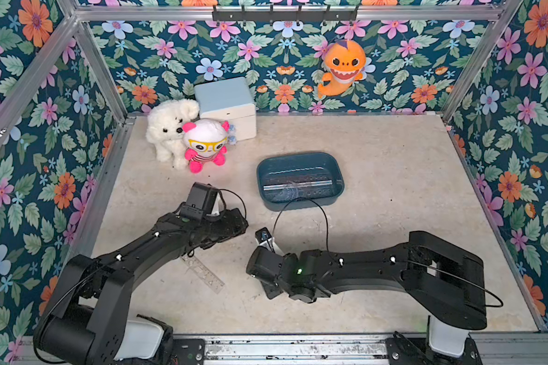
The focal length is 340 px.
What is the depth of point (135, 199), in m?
1.015
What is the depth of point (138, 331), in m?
0.571
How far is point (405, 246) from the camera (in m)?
0.509
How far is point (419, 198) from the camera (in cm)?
101.1
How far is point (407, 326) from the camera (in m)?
0.793
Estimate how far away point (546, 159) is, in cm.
83.9
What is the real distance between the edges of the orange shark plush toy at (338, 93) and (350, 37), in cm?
17.5
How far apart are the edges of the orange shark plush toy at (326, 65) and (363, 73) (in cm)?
11.2
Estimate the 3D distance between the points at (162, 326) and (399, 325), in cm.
53.5
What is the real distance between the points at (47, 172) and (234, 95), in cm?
55.6
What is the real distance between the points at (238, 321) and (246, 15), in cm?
79.0
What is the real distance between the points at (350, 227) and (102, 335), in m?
0.687
